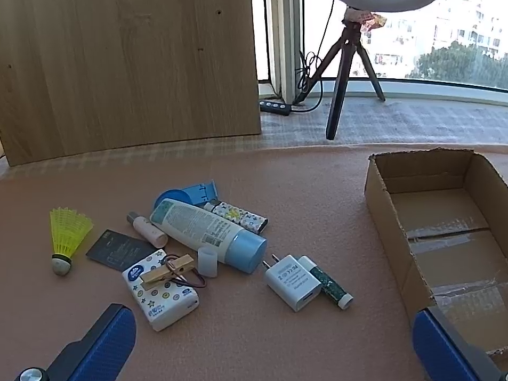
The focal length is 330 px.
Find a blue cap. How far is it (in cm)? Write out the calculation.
Location: (245, 252)
Edges: (238, 268), (254, 233)
Size in pixels = sqrt((254 - 238)**2 + (268 - 233)**2) = 38 px
Physical size ~ 4.1 cm
Distance from the camera = focal length * physical size / size in pixels = 330 * 4.1 / 38 = 35.6 cm
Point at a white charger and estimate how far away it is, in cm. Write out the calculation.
Location: (296, 286)
Edges: (274, 265), (310, 299)
Size in pixels = sqrt((310 - 274)**2 + (299 - 265)**2) = 50 px
Physical size ~ 5.0 cm
Distance from the camera = focal length * physical size / size in pixels = 330 * 5.0 / 50 = 33.0 cm
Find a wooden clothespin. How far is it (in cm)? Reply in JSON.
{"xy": [171, 269], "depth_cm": 30.7}
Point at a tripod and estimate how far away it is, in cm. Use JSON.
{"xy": [349, 43], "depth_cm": 47.5}
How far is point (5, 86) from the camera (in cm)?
44.7
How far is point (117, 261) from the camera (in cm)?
36.6
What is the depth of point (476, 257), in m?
0.336
